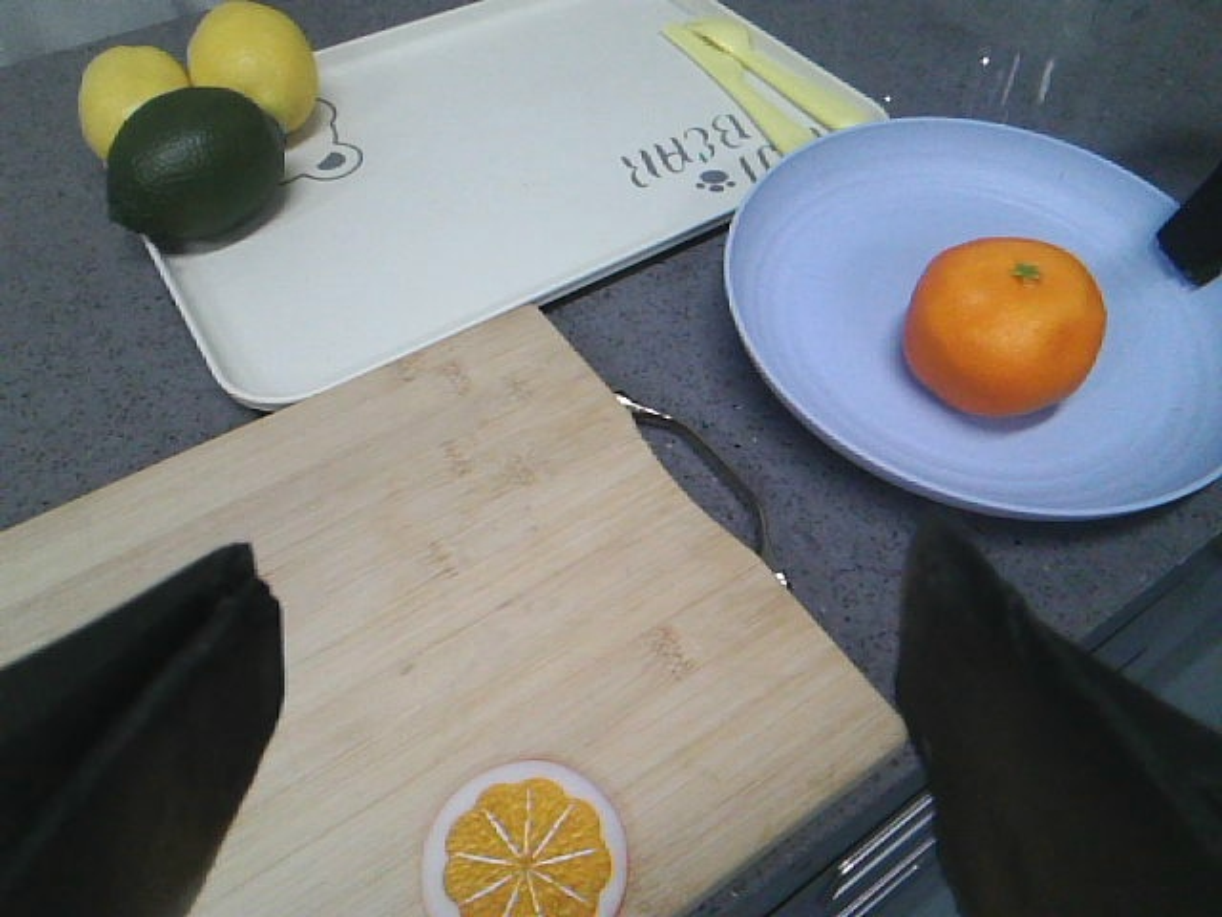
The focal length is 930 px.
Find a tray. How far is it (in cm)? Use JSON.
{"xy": [514, 193], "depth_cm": 49.7}
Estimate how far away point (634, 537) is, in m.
0.34
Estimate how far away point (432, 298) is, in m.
0.45
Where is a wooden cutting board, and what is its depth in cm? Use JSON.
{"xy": [459, 614], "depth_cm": 32.2}
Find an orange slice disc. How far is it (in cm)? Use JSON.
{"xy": [527, 841], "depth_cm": 27.1}
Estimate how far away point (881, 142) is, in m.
0.48
